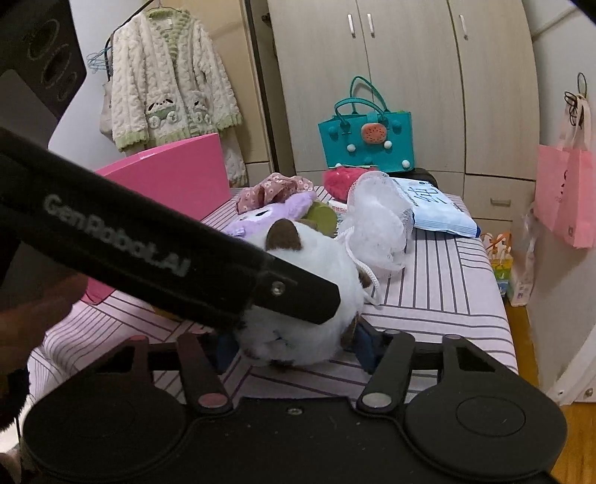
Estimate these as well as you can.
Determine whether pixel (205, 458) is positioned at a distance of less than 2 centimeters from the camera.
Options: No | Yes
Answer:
No
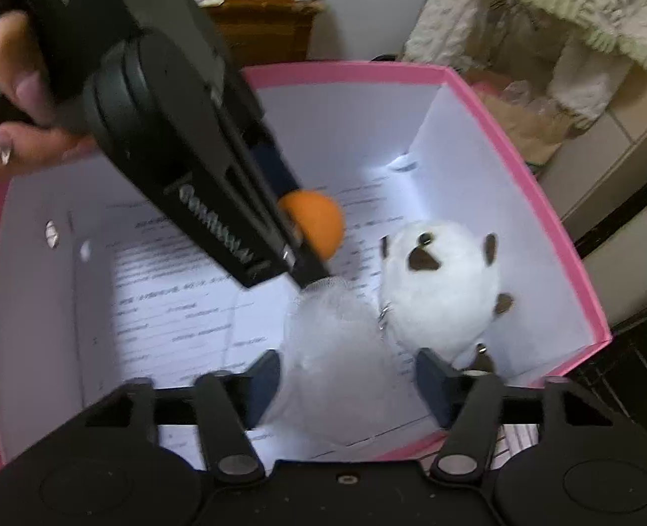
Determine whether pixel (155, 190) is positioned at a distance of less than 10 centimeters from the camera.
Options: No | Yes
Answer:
Yes
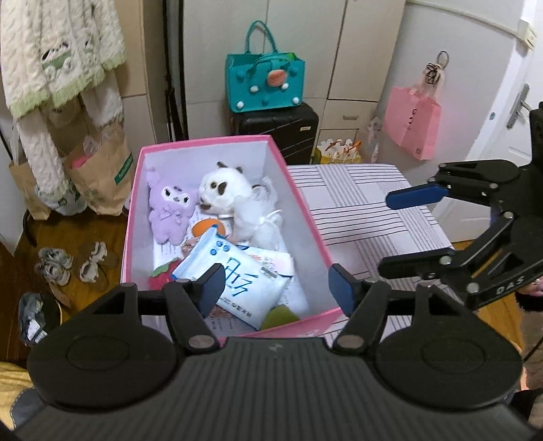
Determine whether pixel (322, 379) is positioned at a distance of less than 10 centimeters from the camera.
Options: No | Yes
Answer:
Yes
